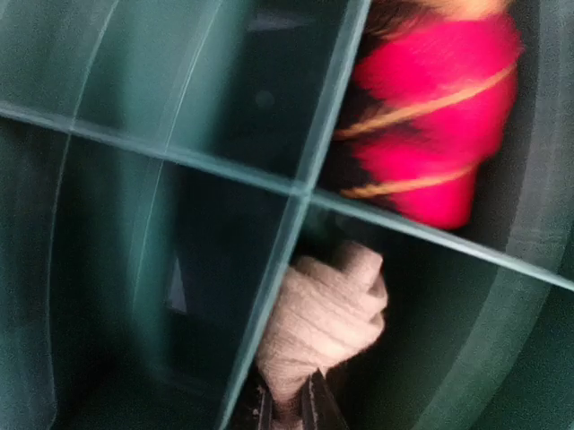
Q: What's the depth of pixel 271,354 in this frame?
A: about 7.8 centimeters
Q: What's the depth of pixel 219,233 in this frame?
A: about 12.8 centimeters
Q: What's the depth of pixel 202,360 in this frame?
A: about 13.7 centimeters
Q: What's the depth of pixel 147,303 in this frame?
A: about 13.4 centimeters
